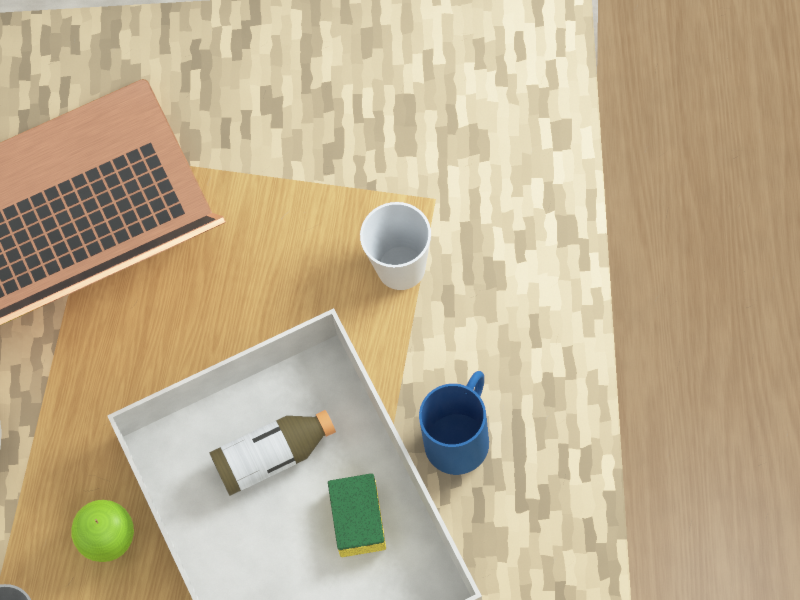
What depth would a depth sensor at the camera report for the laptop at (92, 198)?
A) 3.1m
B) 6.9m
Answer: A
Checking: how far is the cup at (397, 243) from my camera right now?
A) 2.0m
B) 3.1m
C) 7.6m
D) 4.9m
Answer: B
Can you tell how far the sponge at (356, 515) is from the camera?
A) 5.6m
B) 2.9m
Answer: B
